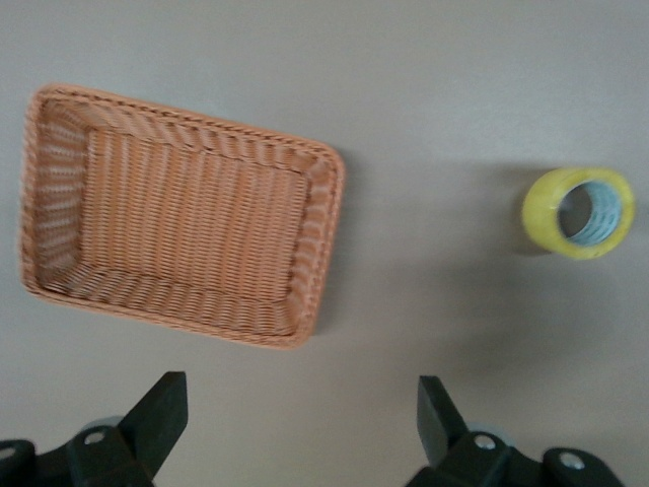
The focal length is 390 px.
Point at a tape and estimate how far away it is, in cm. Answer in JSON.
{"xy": [542, 218], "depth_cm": 47.7}
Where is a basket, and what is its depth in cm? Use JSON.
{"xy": [327, 254], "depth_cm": 44.7}
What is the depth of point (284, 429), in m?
0.56
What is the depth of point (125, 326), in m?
0.53
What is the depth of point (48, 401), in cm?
54.6
